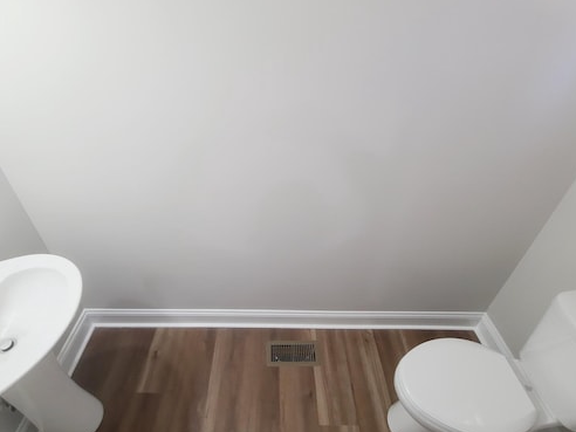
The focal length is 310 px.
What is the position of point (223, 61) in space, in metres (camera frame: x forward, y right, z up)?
(0.90, -0.20, 0.47)

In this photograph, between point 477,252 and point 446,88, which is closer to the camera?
point 446,88

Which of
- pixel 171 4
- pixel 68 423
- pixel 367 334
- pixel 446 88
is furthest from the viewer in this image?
pixel 367 334

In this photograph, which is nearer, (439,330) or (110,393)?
(110,393)

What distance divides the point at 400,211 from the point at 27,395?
4.77ft

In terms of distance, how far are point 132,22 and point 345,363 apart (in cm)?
168

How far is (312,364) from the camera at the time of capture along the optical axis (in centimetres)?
161

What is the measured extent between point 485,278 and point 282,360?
1.07 metres

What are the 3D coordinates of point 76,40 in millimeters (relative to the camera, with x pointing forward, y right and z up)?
(844, -624, 519)

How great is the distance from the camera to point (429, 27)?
34.5 inches

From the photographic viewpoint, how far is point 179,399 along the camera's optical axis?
145 centimetres

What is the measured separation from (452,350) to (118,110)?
147 centimetres

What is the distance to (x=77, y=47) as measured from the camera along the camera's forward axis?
33.7 inches

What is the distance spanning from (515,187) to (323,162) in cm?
76

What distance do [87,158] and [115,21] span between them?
0.49 meters

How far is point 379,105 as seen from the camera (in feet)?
3.33

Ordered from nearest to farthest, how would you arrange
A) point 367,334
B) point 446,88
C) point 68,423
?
point 446,88 < point 68,423 < point 367,334

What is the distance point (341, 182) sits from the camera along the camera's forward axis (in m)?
1.20

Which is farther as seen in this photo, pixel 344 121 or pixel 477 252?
pixel 477 252

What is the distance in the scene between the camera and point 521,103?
1.03 meters

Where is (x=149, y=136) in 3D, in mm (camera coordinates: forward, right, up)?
(1043, -489, 282)

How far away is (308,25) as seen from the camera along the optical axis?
0.86m

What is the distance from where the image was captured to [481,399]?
1.13 meters
